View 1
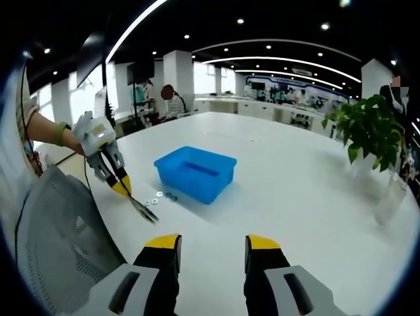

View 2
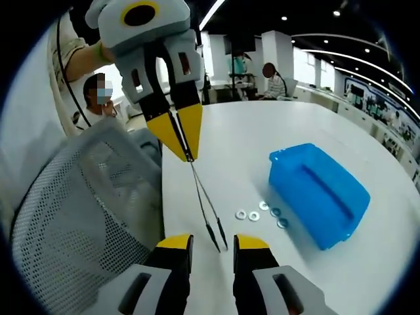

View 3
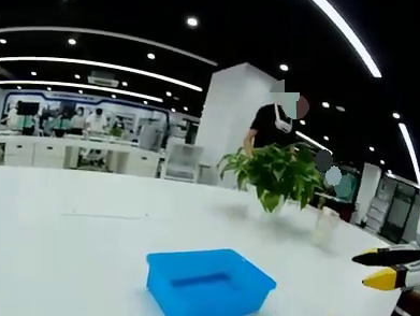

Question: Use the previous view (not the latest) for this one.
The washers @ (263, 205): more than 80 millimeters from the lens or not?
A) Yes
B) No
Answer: A

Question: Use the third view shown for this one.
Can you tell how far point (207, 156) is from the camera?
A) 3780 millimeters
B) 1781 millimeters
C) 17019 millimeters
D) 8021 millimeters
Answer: A

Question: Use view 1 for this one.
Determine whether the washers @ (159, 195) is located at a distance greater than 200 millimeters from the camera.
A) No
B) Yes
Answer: B

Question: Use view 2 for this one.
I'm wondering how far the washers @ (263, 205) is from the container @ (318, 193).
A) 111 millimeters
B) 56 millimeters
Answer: A

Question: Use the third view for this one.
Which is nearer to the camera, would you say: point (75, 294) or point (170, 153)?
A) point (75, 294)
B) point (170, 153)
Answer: A

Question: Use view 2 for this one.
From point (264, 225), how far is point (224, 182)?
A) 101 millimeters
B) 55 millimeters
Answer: A

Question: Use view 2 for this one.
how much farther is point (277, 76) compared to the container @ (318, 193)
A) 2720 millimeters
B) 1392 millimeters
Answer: B

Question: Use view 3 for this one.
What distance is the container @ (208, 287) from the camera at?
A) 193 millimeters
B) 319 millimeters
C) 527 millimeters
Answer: B

